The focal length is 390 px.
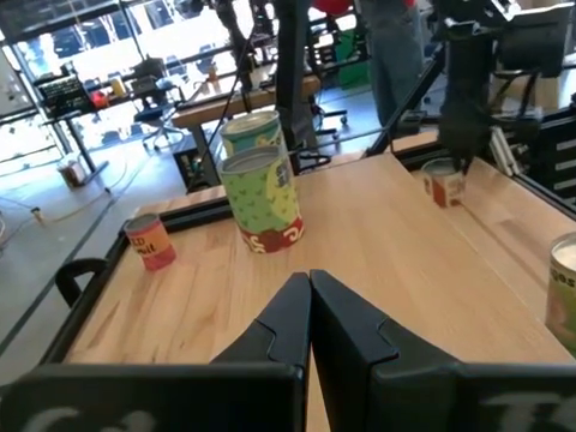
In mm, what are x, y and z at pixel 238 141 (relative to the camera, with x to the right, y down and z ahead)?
(-52, -77, 398)

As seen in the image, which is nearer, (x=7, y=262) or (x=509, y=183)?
(x=509, y=183)

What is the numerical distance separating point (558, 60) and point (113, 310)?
684 millimetres

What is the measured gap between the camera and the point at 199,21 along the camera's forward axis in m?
3.914

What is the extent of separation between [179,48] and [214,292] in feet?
13.035

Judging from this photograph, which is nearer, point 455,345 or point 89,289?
point 455,345

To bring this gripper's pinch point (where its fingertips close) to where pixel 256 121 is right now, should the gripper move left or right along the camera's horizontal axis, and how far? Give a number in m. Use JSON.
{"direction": "left", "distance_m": 0.041}

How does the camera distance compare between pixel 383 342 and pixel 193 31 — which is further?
pixel 193 31

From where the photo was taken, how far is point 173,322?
54.2cm

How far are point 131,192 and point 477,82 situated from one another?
3.406m

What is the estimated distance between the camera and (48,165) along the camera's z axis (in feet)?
13.596

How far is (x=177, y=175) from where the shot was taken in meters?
3.544

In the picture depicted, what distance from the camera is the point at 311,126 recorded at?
742mm

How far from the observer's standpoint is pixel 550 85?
1814 mm

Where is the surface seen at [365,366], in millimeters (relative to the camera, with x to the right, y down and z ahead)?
(12, 23, 61)

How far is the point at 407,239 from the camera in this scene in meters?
0.338

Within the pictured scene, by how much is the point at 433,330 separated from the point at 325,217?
0.179 metres

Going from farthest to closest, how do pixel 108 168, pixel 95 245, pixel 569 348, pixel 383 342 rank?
pixel 108 168 → pixel 95 245 → pixel 569 348 → pixel 383 342

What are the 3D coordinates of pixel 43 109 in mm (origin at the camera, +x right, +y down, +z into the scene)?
(-2334, -1014, 3588)

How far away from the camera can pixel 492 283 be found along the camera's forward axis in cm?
27.0

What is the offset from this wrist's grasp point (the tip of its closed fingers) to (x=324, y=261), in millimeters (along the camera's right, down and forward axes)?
(26, 19, 228)

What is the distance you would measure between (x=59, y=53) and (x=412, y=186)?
179.46 inches

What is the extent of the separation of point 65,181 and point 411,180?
4483mm

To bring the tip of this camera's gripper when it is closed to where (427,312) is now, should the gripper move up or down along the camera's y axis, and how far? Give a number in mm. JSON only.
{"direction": "down", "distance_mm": 44}

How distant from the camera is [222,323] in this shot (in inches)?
20.30

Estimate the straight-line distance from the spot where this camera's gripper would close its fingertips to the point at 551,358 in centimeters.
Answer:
18.0

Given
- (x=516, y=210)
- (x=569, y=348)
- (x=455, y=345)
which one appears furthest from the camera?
(x=516, y=210)
